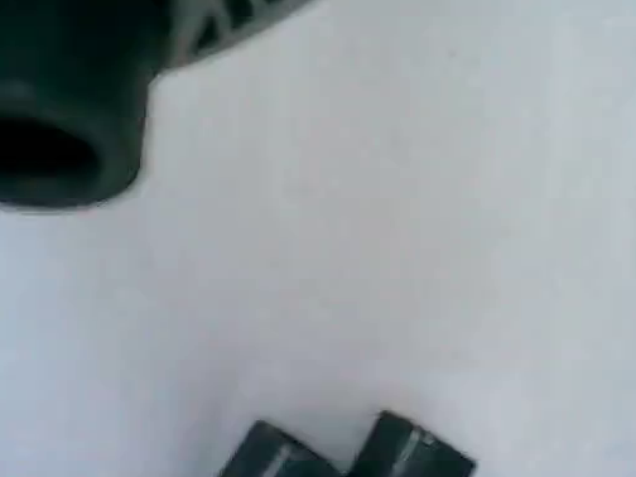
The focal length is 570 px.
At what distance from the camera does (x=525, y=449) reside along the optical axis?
0.20 m

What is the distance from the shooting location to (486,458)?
0.20 metres

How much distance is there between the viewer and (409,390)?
0.675 ft

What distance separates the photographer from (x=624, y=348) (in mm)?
194

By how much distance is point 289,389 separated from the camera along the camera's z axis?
21.4 centimetres

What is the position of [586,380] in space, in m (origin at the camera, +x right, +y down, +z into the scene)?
(0.094, 0.050, 0.195)

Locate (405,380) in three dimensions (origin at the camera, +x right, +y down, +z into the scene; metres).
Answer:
(0.032, 0.052, 0.207)

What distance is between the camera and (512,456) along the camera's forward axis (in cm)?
19.7

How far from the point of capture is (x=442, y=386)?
0.668ft

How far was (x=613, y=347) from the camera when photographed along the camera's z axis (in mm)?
195

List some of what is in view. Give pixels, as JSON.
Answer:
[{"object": "sleeve", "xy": [29, 125]}]
